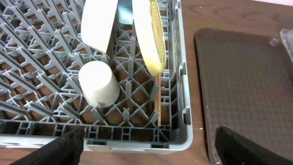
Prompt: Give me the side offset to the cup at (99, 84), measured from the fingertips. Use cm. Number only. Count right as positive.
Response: -8.2

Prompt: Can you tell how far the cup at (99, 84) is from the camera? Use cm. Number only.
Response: 25.3

